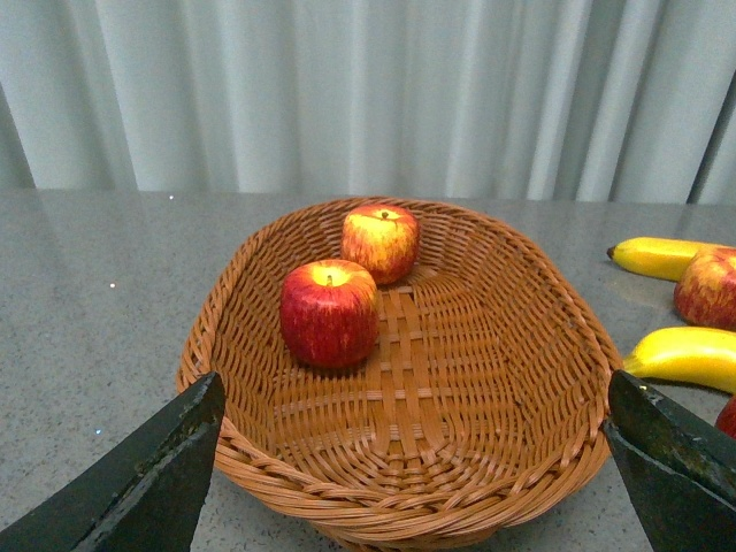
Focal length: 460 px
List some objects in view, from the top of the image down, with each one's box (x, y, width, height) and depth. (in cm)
1. brown wicker basket: [177, 198, 443, 353]; 28.8 cm
2. red apple: [342, 204, 78, 80]; 37.3 cm
3. yellow banana: [607, 237, 111, 45]; 45.3 cm
4. red apple: [674, 247, 62, 83]; 36.9 cm
5. red apple: [279, 260, 99, 108]; 28.0 cm
6. yellow banana: [623, 327, 113, 67]; 31.5 cm

